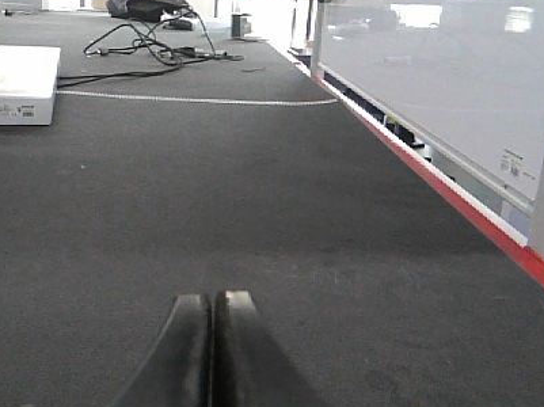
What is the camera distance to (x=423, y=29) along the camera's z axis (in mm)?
1096

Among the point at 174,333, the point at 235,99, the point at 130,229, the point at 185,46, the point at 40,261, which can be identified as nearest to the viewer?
the point at 174,333

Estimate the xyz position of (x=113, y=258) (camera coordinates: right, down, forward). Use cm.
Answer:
(-14.6, 5.1, 60.7)

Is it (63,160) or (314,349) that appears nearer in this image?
(314,349)

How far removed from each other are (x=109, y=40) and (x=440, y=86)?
4.690ft

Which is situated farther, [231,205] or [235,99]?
[235,99]

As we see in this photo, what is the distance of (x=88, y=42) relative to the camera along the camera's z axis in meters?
2.09

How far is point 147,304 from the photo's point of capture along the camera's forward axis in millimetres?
534

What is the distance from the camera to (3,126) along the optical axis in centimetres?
101.2

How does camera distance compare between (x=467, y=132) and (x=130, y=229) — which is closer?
(x=130, y=229)

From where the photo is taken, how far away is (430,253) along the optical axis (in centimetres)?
68.5

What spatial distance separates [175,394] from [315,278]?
0.52 metres

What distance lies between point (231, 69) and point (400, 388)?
1.37 meters

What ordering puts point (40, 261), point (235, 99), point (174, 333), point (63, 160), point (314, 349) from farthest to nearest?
point (235, 99) > point (63, 160) > point (40, 261) > point (314, 349) > point (174, 333)

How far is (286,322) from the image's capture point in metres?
0.53

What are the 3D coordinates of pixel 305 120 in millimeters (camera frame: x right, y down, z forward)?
(61, -152, 1220)

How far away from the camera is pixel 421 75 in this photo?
110.4 centimetres

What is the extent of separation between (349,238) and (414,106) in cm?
48.9

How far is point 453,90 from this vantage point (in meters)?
0.98

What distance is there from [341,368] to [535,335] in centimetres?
17.1

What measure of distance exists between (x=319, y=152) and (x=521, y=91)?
31.6 centimetres

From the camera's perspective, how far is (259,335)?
0.11 metres

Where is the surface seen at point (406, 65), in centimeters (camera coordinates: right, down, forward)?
(22.9, -23.7, 117.0)
